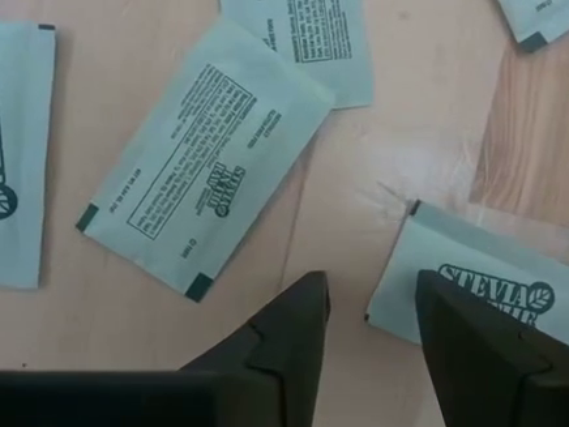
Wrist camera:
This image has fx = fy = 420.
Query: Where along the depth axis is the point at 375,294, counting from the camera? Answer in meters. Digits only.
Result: 0.111
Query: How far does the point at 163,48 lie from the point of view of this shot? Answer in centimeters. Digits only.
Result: 10.8
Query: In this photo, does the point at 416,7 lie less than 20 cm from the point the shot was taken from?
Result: yes
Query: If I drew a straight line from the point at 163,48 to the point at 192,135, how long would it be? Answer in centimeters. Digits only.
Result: 2.2
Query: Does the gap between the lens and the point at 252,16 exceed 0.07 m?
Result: yes
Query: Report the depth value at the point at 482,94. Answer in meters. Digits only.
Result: 0.108
